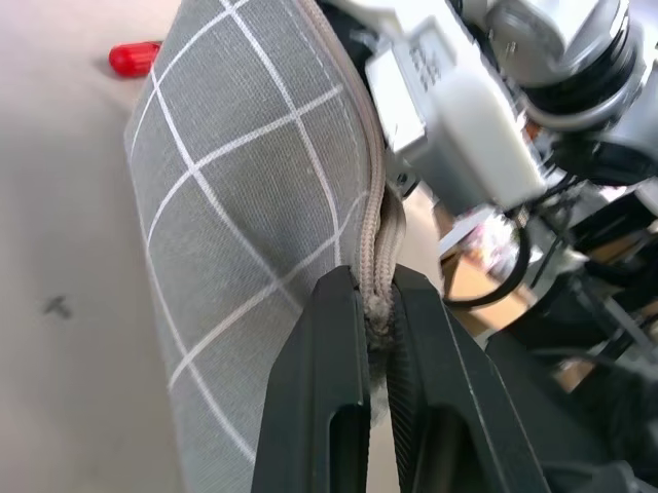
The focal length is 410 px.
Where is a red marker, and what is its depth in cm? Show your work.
Location: (134, 60)
Edges: (135, 43), (135, 76)
Size in the image = 76 − 43 = 33 px
Actual size ≈ 1.9 cm
Depth = focal length × actual size / size in the image = 410 × 1.9 / 33 = 23.6 cm
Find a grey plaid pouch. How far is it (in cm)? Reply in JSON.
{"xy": [248, 204], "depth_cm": 10.9}
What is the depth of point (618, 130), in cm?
24.0
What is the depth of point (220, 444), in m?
0.109
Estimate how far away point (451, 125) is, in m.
0.094
